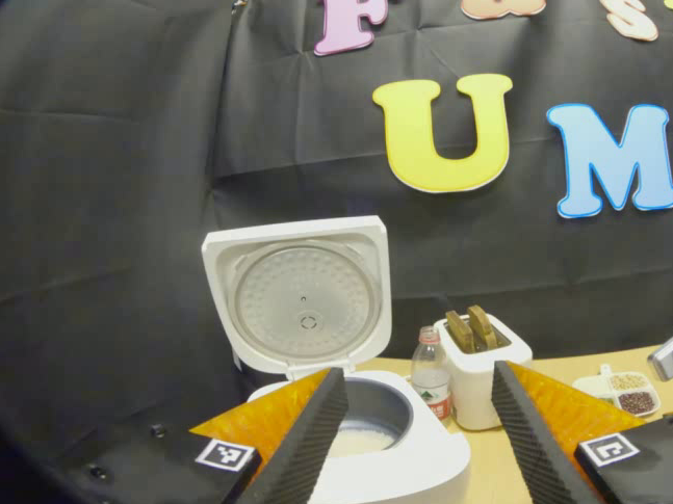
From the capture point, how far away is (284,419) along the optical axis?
10.7cm

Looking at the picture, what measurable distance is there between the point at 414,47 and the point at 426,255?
656 millimetres

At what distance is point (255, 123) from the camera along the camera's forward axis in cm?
92.6

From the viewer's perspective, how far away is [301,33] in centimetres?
84.9

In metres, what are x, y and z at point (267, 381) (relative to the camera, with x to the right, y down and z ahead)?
(-0.257, 0.505, 1.055)

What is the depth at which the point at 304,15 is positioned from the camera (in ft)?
2.76

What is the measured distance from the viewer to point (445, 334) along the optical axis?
0.60 m

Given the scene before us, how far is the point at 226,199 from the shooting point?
0.98m

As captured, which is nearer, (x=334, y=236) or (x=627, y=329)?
(x=334, y=236)

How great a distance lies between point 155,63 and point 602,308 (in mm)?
1472

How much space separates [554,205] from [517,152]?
0.18 metres

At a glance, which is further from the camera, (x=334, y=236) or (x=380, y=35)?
(x=380, y=35)

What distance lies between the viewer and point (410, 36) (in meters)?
0.73

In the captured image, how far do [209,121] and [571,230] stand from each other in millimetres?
1113

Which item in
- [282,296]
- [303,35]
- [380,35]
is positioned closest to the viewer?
[282,296]

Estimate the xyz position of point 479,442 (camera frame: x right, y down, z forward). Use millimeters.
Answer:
(222, 395, 461)

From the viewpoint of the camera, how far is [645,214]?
1.842 ft

